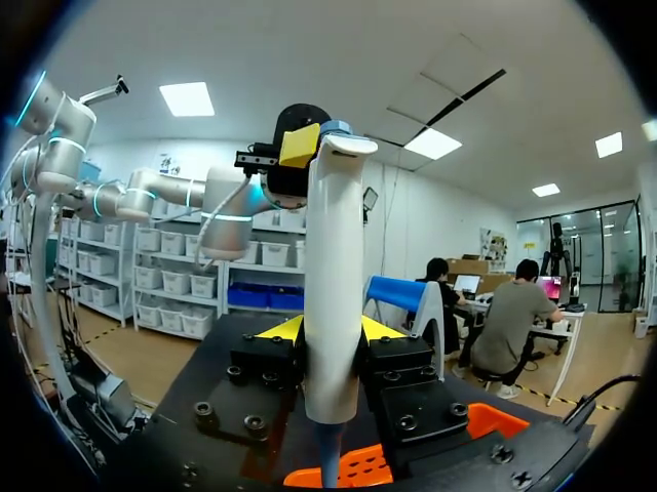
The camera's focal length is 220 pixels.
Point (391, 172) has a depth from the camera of 3.3 m.
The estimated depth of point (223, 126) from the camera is 2.3 m.
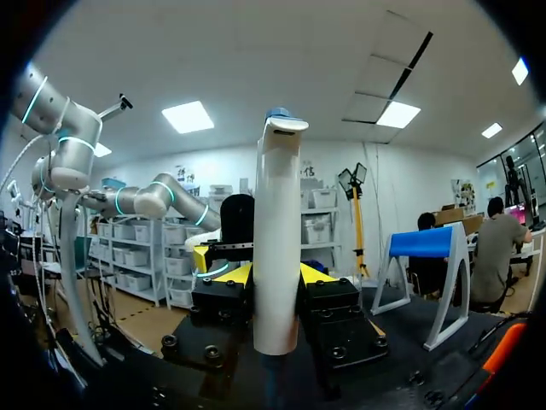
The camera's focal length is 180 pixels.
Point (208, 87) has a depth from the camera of 1.6 m.
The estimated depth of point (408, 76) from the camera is 1.3 m.
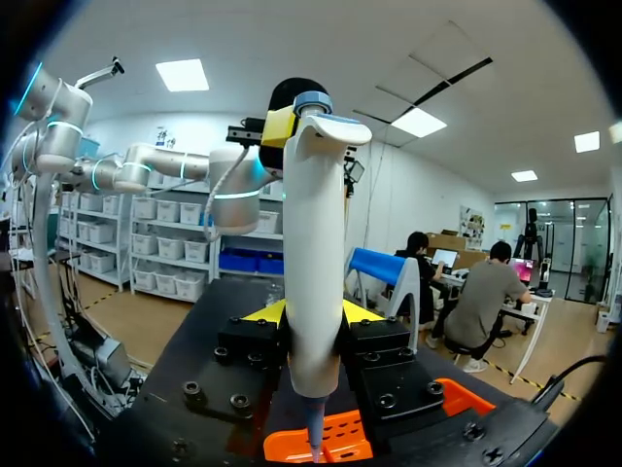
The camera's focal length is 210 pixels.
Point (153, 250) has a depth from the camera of 1.9 m.
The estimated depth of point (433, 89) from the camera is 1.5 m.
